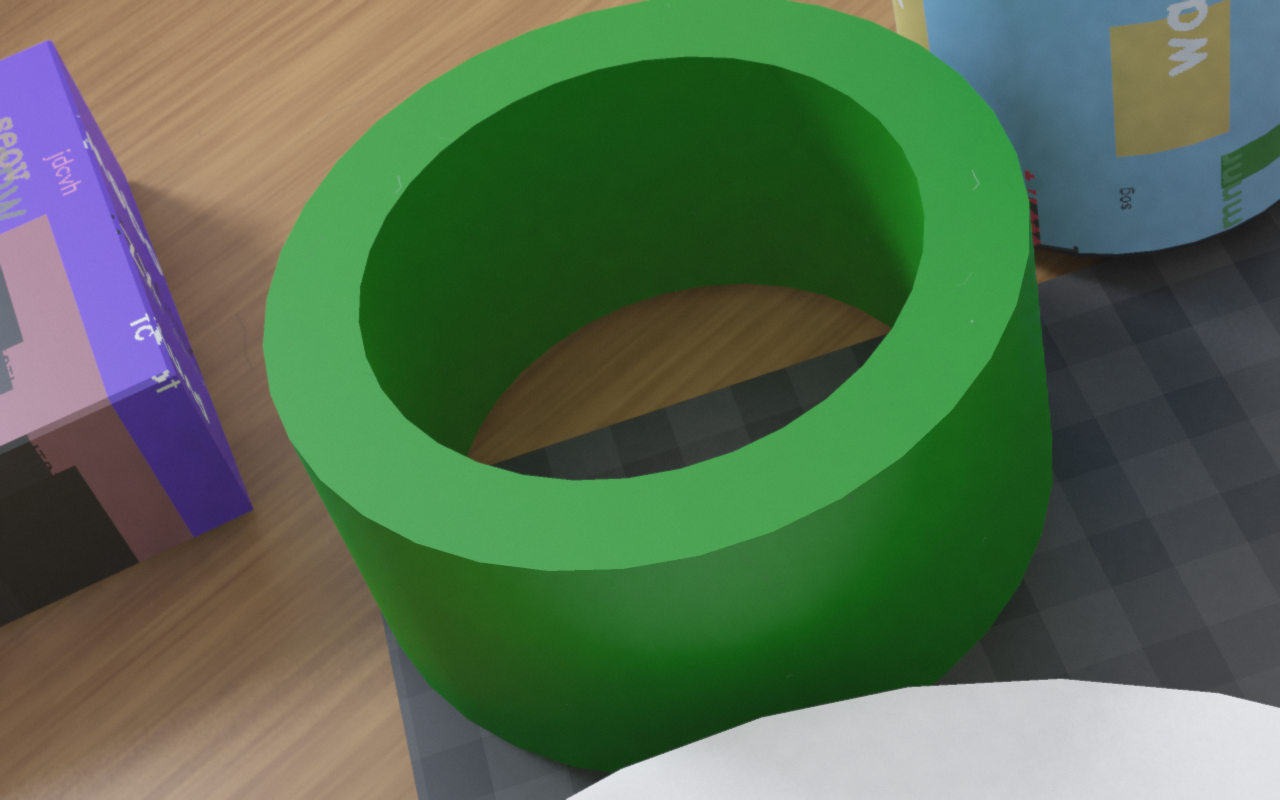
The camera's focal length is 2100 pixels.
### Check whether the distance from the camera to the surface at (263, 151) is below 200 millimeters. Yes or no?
No

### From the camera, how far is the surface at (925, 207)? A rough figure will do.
271 millimeters

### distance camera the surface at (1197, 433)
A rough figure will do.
299 millimeters

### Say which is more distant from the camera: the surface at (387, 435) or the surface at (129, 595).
The surface at (129, 595)

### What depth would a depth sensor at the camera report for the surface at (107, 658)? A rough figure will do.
316 millimeters

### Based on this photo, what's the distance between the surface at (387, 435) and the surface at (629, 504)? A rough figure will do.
35 millimeters

